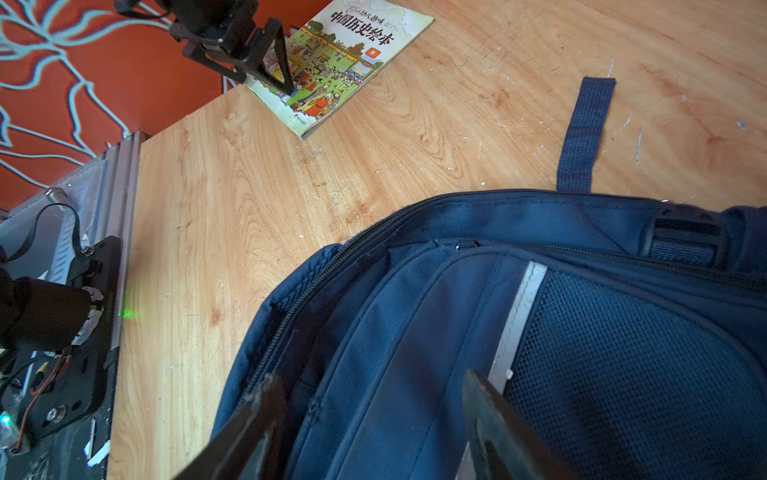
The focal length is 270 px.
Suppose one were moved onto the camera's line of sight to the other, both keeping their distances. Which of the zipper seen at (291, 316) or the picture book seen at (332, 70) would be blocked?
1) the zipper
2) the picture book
2
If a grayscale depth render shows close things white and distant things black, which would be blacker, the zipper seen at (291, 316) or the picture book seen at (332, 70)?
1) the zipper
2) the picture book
2
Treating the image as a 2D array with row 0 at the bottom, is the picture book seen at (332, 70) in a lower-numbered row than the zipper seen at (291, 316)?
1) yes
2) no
2
